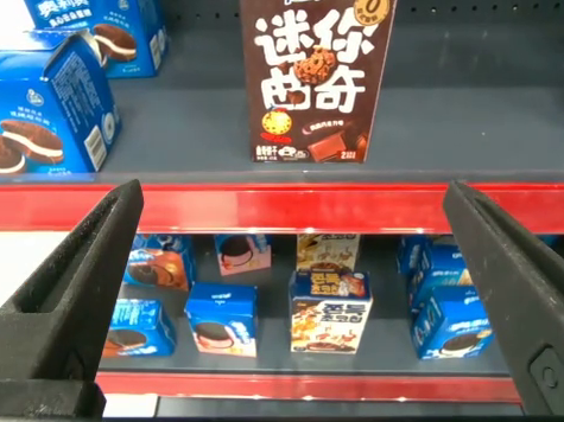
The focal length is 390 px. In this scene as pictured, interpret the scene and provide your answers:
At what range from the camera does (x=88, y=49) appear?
28.0 cm

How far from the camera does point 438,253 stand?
58.3cm

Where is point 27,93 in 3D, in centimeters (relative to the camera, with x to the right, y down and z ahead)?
(-16.2, -7.5, 23.6)

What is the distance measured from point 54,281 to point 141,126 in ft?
0.929

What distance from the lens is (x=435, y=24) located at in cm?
47.5

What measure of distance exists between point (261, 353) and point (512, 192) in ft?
1.415

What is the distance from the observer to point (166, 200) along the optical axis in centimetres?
29.3

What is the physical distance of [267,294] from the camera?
66.1 centimetres

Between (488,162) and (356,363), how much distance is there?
392 millimetres

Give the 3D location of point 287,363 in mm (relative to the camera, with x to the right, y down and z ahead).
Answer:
(9, 233, 587)

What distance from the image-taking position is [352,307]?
51.5cm

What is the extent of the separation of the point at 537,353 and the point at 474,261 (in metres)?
0.031

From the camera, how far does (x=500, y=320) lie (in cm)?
9.6

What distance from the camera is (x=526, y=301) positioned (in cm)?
8.7

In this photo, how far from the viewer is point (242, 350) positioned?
58.0 cm

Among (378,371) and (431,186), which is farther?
(378,371)

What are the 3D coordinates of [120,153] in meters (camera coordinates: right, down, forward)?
(-0.134, -0.048, 0.315)

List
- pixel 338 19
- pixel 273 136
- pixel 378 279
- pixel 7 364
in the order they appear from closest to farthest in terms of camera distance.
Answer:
pixel 7 364 → pixel 338 19 → pixel 273 136 → pixel 378 279

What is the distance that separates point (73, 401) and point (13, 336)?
2.0 centimetres

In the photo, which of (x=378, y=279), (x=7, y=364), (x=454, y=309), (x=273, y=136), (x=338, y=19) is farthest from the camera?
(x=378, y=279)

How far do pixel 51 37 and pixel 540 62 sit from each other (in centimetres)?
46.1

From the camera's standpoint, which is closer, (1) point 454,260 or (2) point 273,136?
(2) point 273,136

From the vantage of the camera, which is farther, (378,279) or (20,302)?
(378,279)
